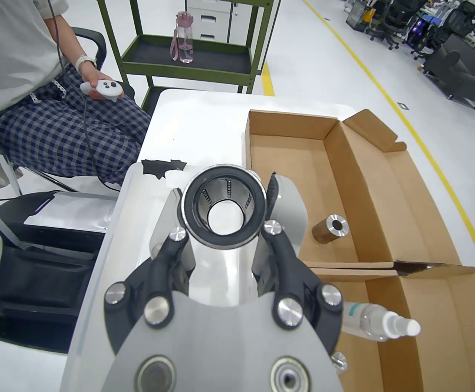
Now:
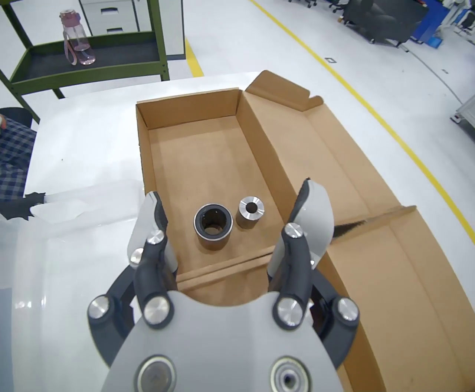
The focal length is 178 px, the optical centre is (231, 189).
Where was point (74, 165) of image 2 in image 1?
[183, 146]
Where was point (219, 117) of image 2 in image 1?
[308, 138]
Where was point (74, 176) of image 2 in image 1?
[181, 155]
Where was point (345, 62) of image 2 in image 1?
[418, 111]
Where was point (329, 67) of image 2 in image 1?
[401, 112]
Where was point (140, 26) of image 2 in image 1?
[230, 38]
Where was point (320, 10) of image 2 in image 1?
[401, 55]
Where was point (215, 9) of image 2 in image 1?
[297, 34]
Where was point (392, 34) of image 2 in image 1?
[470, 94]
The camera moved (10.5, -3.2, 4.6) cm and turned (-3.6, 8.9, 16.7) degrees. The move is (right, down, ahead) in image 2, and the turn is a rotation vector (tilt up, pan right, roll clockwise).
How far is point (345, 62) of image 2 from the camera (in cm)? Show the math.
Match in image 1: (418, 111)
Lens distortion: too large to triangulate
Estimated depth ≈ 193.3 cm
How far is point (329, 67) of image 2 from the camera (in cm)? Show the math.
Match in image 1: (401, 112)
Lens distortion: too large to triangulate
Estimated depth ≈ 182.1 cm
